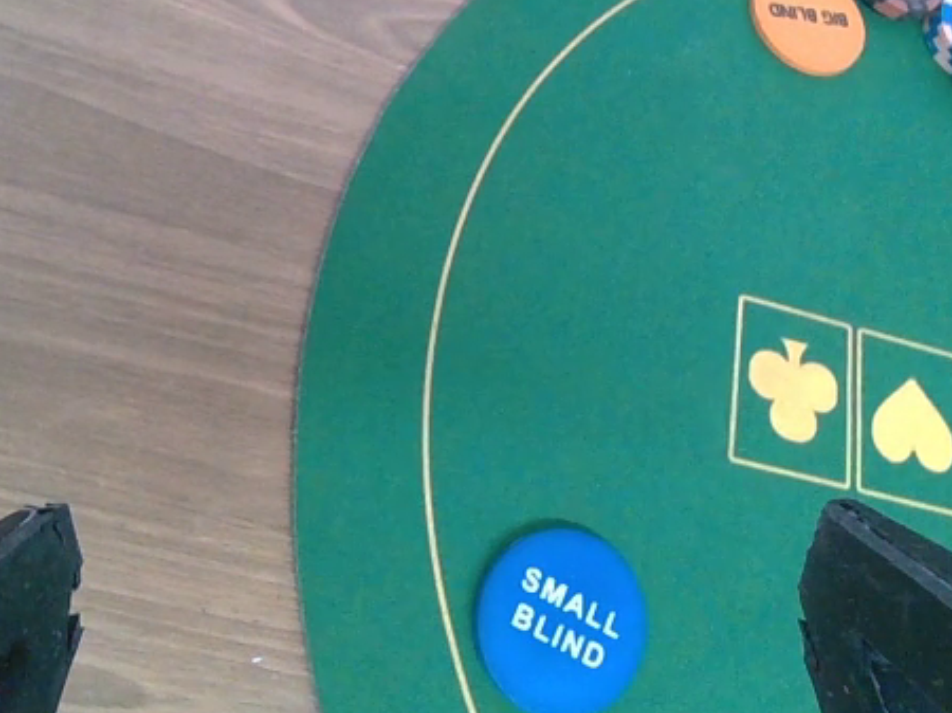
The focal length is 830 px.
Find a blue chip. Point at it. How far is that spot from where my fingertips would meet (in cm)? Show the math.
Where the fingertips would meet: pixel (437, 560), depth ≈ 9.5 cm
Blue chip: pixel (563, 604), depth ≈ 22.5 cm
Forward = object depth - fingertip depth = 22.5 - 9.5 = 13.0 cm
Right of the fingertips ≈ 3.6 cm
Down from the fingertips ≈ 5.9 cm
Straight-line distance = sqrt(forward^2 + right^2 + down^2) = sqrt(13.0^2 + 3.6^2 + 5.9^2) = 14.7 cm
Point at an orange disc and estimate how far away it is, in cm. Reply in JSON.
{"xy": [807, 20], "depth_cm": 31.8}
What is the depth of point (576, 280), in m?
0.262
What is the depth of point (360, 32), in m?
0.275
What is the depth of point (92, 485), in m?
0.213
